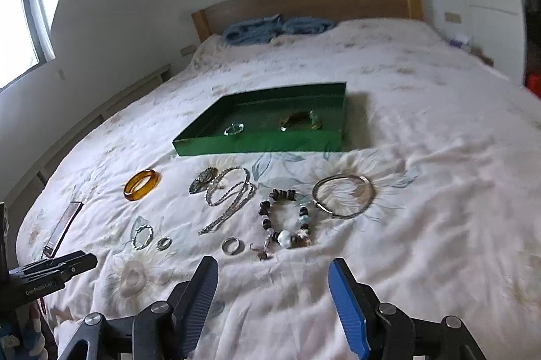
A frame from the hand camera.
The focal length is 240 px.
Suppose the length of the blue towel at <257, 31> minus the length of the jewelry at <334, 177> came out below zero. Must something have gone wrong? Yes
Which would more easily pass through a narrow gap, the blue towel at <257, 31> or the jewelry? The jewelry
